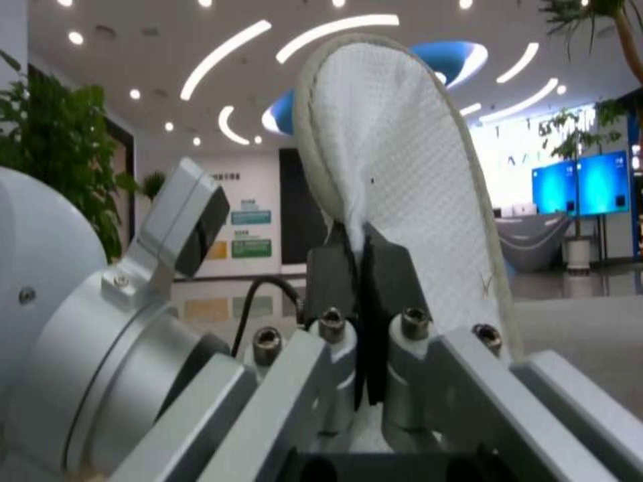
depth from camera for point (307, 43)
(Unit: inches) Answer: Depth: 158.5 inches.
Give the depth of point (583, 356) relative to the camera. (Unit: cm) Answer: Its depth is about 174.9 centimetres.
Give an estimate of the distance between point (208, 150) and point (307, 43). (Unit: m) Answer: Somewhere around 2.690 metres.
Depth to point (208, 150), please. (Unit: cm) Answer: That's 584.7 centimetres.
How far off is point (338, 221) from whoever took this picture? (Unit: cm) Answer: The depth is 14.2 centimetres.
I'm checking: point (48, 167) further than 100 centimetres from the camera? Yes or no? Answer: yes
